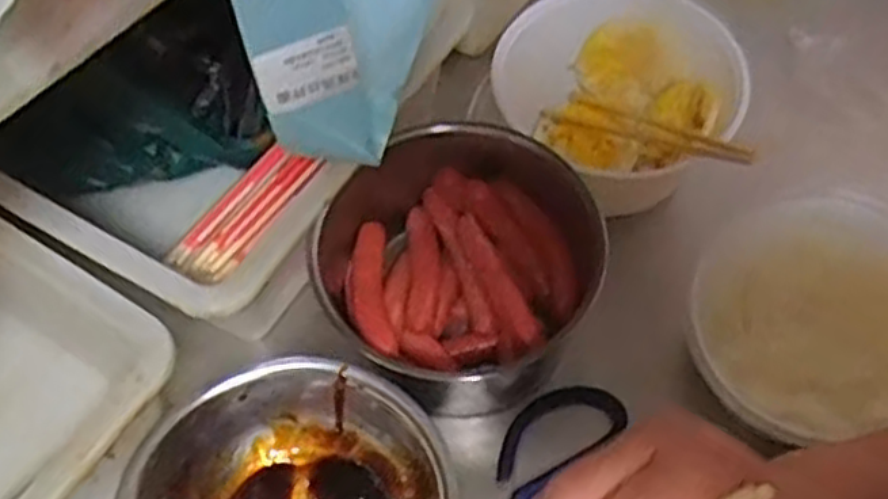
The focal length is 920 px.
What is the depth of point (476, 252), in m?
0.541
